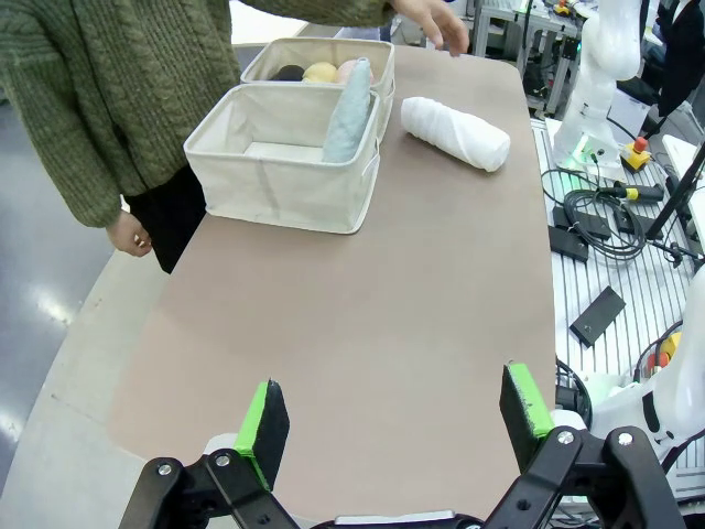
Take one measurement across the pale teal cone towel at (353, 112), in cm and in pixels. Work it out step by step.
Physical size ≈ 5.3 cm
Opposite edges: (336, 107), (368, 117)
Size in the image = sqrt((368 - 336)^2 + (117 - 107)^2) = 34 px
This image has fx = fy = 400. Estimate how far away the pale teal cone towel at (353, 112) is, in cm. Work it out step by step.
Distance from the camera = focal length * physical size / size in the image = 400 * 5.3 / 34 = 62.4 cm
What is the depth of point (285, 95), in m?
0.684
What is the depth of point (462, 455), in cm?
43.5
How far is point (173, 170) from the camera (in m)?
0.701
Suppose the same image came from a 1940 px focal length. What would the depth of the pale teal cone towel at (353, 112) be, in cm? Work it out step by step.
Distance from the camera = focal length * physical size / size in the image = 1940 * 5.3 / 34 = 302.4 cm
